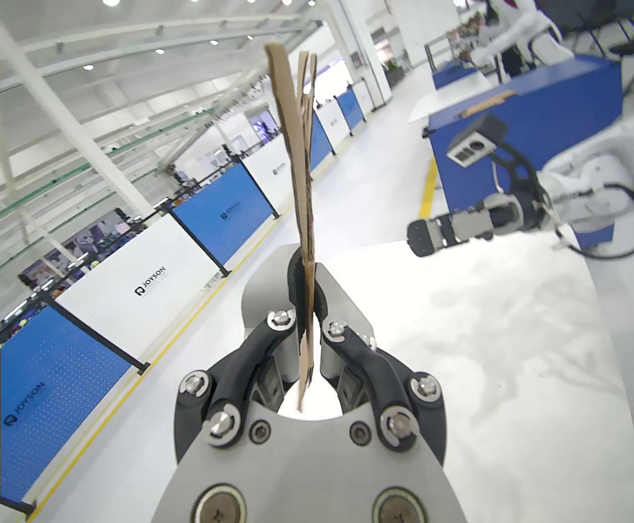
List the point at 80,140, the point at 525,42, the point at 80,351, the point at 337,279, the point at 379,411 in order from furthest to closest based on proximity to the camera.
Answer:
1. the point at 80,140
2. the point at 80,351
3. the point at 525,42
4. the point at 337,279
5. the point at 379,411

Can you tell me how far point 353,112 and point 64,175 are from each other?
19.787 feet

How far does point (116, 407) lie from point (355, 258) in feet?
9.129

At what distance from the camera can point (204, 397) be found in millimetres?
70

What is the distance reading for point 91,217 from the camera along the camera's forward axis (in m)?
3.972

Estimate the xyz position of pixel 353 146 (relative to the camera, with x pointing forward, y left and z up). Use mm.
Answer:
(5049, -974, 2612)

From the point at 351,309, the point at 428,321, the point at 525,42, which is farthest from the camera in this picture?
the point at 525,42

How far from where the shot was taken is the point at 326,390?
0.467 meters

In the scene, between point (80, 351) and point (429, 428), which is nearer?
point (429, 428)

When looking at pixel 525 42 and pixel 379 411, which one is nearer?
pixel 379 411

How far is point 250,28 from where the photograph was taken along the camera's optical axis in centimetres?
485.7

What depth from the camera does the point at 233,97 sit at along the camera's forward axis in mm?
5690

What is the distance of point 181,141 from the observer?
5.233m

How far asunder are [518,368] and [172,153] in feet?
21.155

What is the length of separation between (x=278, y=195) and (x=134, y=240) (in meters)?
2.314

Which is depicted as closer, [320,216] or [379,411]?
[379,411]

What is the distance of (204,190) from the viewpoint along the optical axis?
3.193 m

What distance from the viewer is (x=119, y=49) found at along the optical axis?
336.3 cm

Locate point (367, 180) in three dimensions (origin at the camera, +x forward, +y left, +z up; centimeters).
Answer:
(330.8, -82.3, 122.9)

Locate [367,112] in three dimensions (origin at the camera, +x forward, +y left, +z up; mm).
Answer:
(5864, -1480, 3943)

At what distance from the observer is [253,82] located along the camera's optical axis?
5.776 metres

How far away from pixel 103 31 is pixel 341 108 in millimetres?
4395

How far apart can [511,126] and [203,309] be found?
3.044 metres
